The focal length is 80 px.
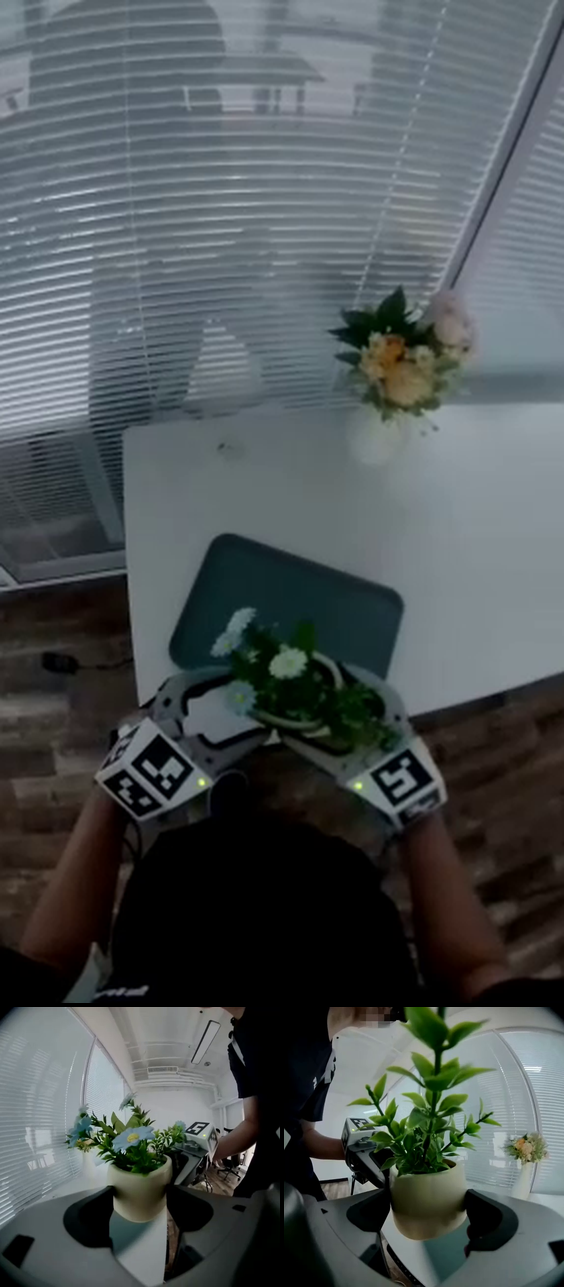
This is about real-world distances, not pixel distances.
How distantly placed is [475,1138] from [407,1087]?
1285mm

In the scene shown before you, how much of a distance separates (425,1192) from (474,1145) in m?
0.636

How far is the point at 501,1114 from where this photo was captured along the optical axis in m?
0.415

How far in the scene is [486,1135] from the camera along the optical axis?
0.503 meters

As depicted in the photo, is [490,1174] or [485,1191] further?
[490,1174]

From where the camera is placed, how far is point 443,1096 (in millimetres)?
734

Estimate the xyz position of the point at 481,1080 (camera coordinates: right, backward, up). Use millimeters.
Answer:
(460, -477, 548)

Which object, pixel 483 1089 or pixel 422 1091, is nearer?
pixel 483 1089

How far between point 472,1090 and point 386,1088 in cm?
224.8

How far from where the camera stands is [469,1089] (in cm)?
55.9

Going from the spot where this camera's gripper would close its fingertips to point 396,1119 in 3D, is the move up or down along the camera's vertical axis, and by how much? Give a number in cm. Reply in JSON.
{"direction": "up", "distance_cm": 53.0}

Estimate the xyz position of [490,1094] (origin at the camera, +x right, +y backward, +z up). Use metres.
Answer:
(0.499, -0.445, 0.404)

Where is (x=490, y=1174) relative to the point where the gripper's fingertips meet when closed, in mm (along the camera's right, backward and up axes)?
(495, -377, -152)

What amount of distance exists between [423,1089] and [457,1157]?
89.6 centimetres

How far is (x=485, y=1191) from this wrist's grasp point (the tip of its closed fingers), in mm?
534

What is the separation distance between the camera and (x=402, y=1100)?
49.35 inches

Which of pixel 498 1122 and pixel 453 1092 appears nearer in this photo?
pixel 498 1122

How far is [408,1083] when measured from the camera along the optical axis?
114.6cm

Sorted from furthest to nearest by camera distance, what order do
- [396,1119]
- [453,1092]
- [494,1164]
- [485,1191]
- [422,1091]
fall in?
[396,1119]
[422,1091]
[453,1092]
[494,1164]
[485,1191]

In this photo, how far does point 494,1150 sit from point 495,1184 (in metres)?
0.259

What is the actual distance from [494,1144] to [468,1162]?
0.248 meters

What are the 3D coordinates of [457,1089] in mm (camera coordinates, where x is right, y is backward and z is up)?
(297, -633, 529)

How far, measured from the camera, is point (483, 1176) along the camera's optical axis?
0.519 meters

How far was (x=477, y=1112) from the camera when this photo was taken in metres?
0.537

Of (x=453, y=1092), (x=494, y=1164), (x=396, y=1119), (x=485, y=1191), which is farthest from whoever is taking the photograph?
(x=396, y=1119)

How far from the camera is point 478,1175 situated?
548 millimetres
